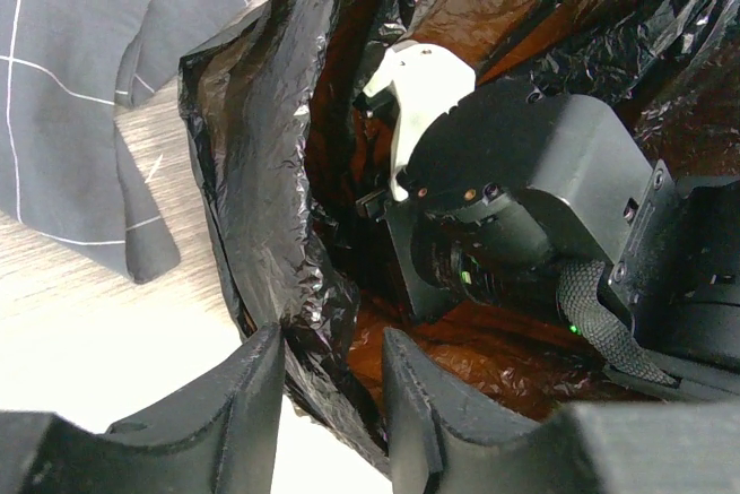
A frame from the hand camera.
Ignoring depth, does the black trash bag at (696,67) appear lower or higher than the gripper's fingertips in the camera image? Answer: Higher
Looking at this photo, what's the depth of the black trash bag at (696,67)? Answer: 213 millimeters
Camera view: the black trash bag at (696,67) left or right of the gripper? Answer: Right
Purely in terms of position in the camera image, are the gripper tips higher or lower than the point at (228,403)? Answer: Higher
